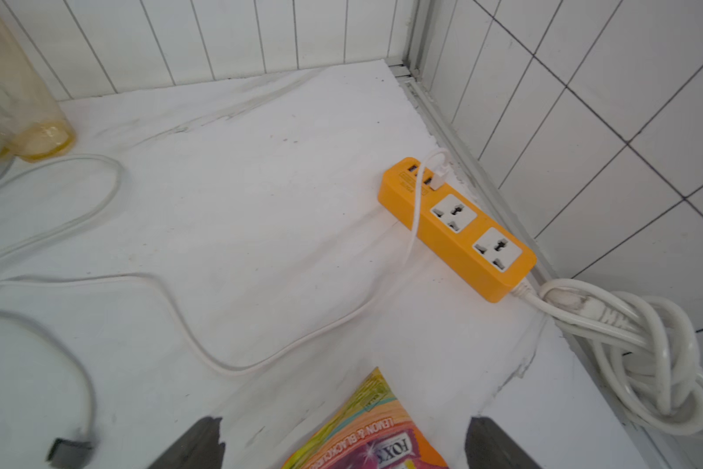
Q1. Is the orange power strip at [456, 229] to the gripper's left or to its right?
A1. right

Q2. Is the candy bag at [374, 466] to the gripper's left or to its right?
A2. right

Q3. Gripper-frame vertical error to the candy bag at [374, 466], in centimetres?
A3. down 9.4 cm

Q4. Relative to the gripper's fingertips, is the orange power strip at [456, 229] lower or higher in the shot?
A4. higher

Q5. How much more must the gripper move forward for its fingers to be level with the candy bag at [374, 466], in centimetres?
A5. 4.6 cm

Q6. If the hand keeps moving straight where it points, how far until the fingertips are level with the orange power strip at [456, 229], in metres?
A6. 0.195 m

